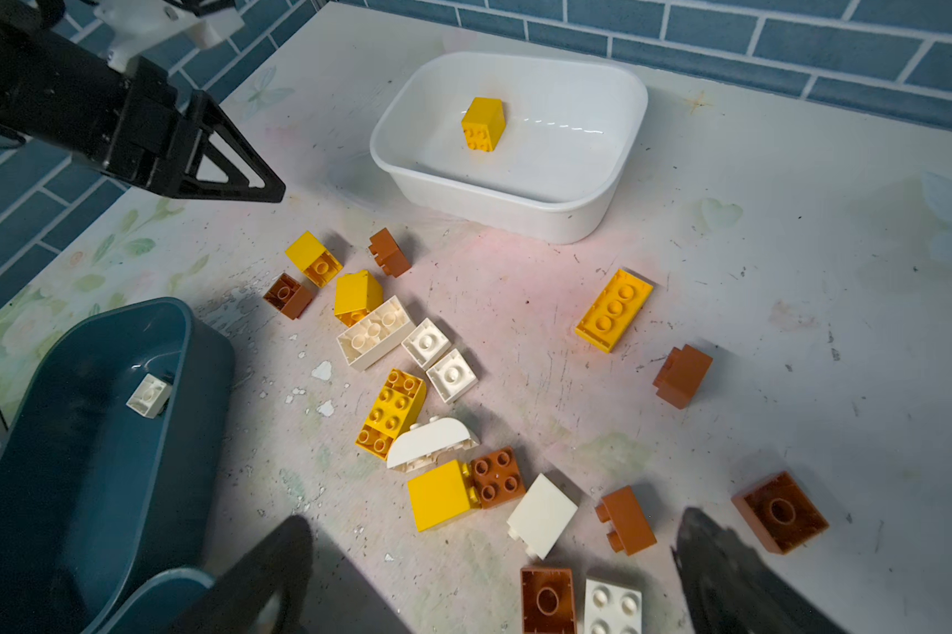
Horizontally, is the gripper on the left of the white container at (535, 187)? Write 1 for yes and 0 for no. -> 1
Given a maximum fingertip travel of 15 cm, is the heart at (719, 215) out of reach of the gripper? Write 1 for yes and 0 for no. -> 1
Is 20 cm forward too short, in the sense that the gripper's fingertips would stop short of the white container at (535, 187)? Write 1 for yes and 0 for no. -> 1
